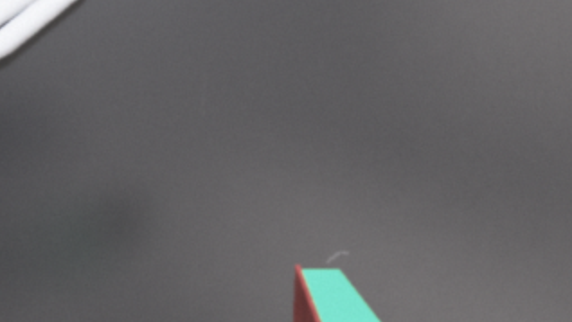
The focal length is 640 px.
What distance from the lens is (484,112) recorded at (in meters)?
0.205

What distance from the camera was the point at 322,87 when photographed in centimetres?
18.1

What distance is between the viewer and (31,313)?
5.85 inches

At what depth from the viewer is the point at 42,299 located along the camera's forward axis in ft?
0.491

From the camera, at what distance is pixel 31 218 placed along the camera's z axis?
148 millimetres

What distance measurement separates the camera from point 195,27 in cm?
16.4

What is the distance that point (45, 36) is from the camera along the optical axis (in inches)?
5.80
